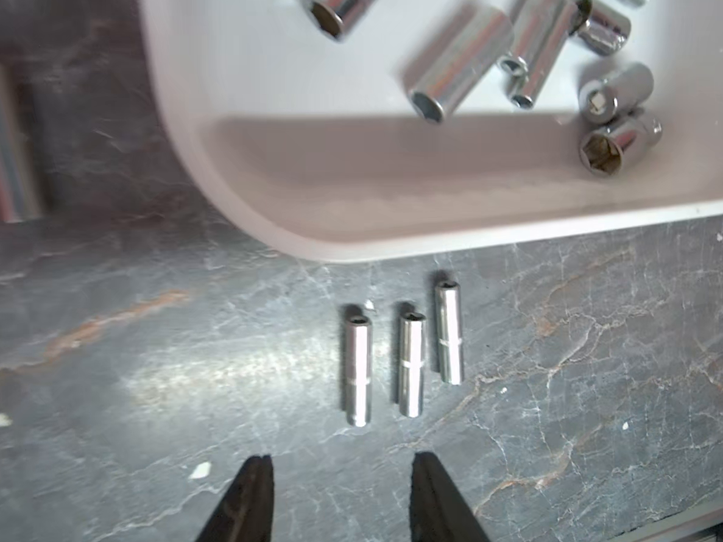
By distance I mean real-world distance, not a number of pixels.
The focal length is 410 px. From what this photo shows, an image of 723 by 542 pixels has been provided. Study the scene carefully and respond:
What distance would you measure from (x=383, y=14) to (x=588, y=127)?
0.122m

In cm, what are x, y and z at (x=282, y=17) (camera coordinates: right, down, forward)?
(-3.1, -9.3, 15.3)

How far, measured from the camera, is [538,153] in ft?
0.674

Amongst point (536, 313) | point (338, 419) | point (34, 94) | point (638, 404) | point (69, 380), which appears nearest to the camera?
point (34, 94)

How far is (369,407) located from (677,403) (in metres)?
0.222

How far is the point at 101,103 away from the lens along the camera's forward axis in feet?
0.466

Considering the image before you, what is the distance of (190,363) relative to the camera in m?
0.174

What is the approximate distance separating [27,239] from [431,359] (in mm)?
181

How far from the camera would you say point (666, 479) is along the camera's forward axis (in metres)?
0.301

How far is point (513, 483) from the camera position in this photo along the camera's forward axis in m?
0.252

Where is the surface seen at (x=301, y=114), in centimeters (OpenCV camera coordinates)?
(-2.5, -6.0, 16.3)

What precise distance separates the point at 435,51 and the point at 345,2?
0.163 feet

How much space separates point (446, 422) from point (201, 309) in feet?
0.454

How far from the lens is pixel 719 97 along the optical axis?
0.637 feet

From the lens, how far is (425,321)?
0.649 feet

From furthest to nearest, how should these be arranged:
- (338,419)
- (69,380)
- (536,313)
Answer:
(536,313) → (338,419) → (69,380)

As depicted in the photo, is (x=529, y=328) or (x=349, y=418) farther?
(x=529, y=328)

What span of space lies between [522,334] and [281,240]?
0.168 metres

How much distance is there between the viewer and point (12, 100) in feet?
0.416

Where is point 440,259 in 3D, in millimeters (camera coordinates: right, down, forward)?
(38, -6, 204)

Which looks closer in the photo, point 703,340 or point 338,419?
point 338,419

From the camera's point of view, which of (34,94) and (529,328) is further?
(529,328)

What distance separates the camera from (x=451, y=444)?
9.06 inches
